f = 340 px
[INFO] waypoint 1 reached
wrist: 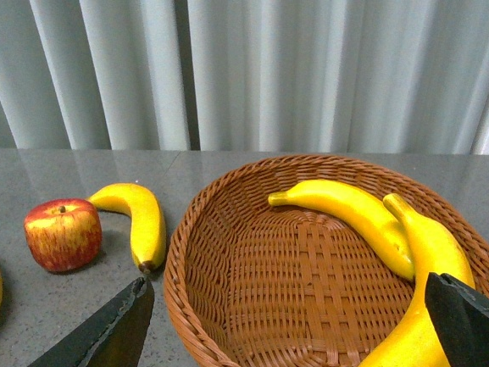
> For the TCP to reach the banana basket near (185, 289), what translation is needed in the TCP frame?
I'd say 5.5 centimetres left, 9.6 centimetres down and 9.8 centimetres forward.
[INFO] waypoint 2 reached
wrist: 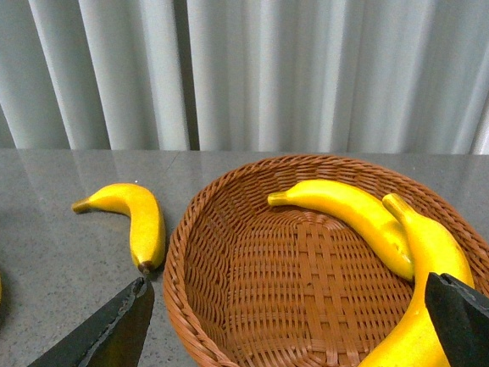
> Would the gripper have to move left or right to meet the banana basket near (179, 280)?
Left.
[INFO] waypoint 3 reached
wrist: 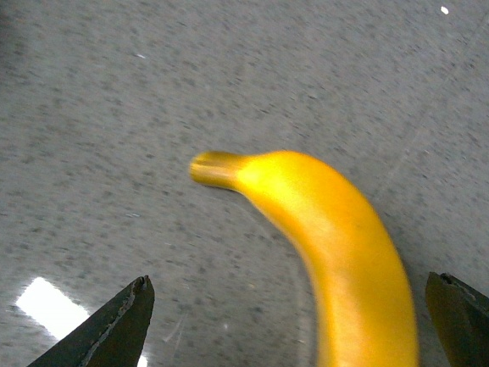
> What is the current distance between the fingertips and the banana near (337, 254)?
approx 3.8 centimetres
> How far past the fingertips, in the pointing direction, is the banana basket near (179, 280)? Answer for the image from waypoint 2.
Looks like 10.5 centimetres.
